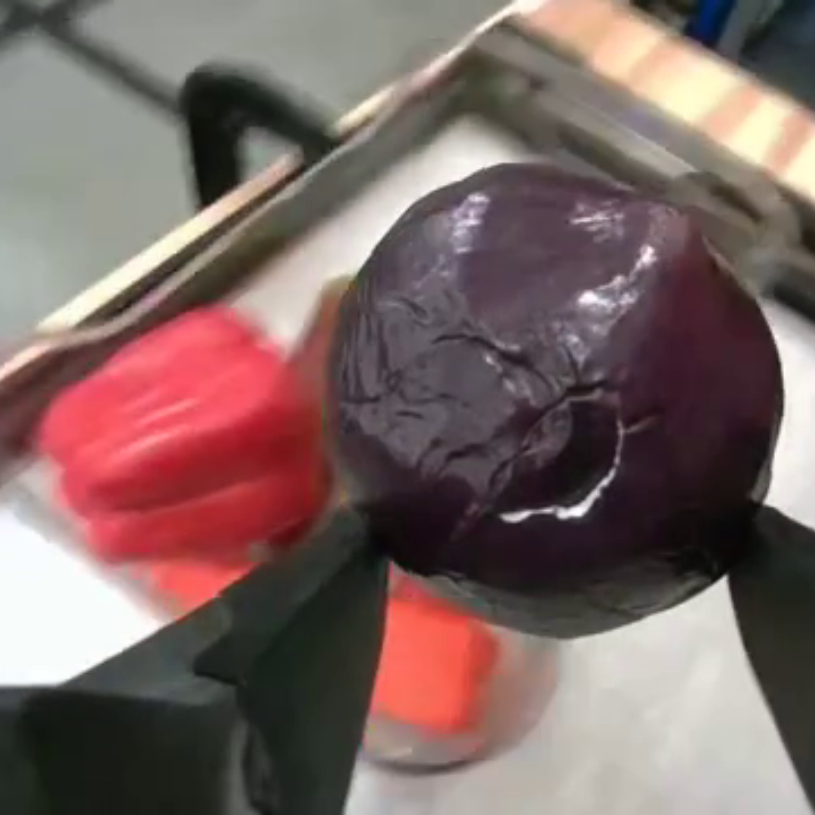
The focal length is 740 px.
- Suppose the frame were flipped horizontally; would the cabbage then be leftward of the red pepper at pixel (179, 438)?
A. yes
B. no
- A.
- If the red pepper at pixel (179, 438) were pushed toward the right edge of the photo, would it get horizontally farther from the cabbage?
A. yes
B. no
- B.
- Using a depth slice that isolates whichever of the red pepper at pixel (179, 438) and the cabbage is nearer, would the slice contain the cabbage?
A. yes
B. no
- A.
